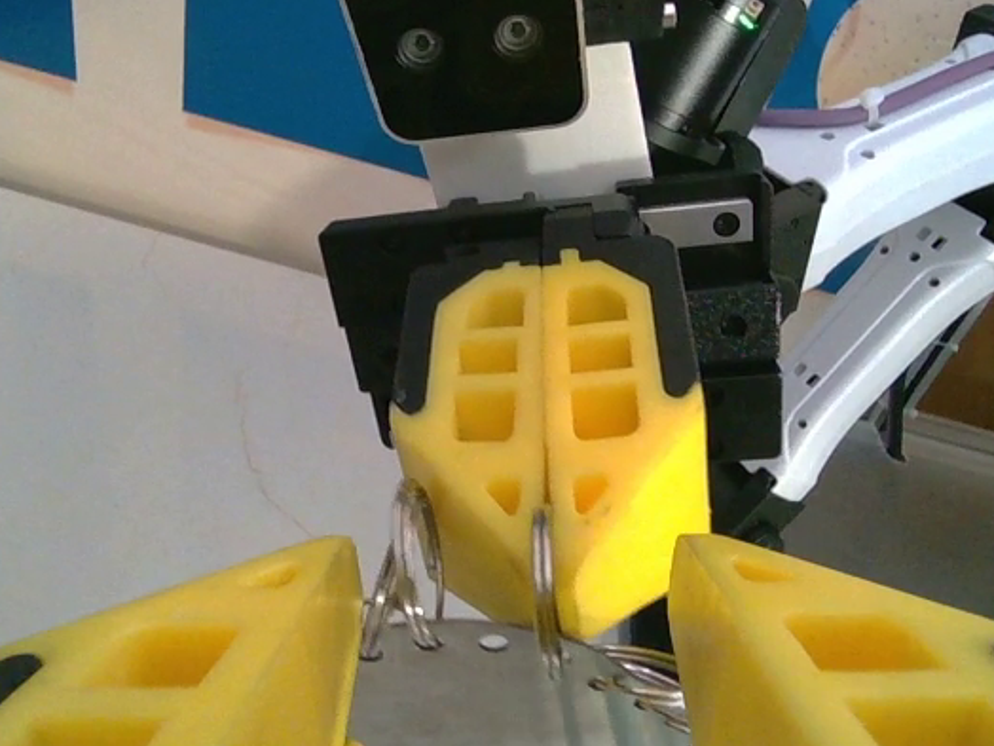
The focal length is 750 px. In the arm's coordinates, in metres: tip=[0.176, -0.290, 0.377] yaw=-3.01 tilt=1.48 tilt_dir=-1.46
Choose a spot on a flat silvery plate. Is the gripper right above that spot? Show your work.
Flat silvery plate: pixel (484, 699)
Spot straight below the gripper: (493, 640)
Error right in the image ≈ -0.001 m
Error up in the image ≈ -0.006 m
Image right, in the arm's axes = (cos(yaw), sin(yaw)) = (cos(-3.01), sin(-3.01)) = (-0.991, -0.131)
Image up, in the arm's axes = (-sin(yaw), cos(yaw)) = (0.131, -0.991)
Move = error right * image right + error up * image up = -0.001 * (-0.991, -0.131) + (-0.006) * (0.131, -0.991) = (0.000, 0.006) m
Target = tip + move = (0.176, -0.290) + (0.000, 0.006) = (0.176, -0.284) m
Distance to move = sqrt(0.000^2 + 0.006^2) = 0.006 m
Lined up (within 0.02 m)? 0.006 < 0.02, so yes
